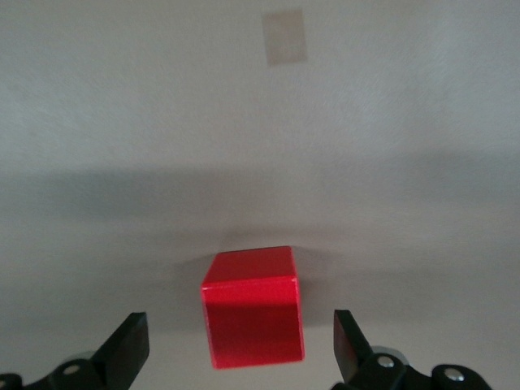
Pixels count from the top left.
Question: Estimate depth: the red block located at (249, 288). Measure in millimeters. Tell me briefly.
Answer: Close to 159 millimetres.

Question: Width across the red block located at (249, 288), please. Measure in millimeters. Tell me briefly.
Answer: roughly 49 millimetres

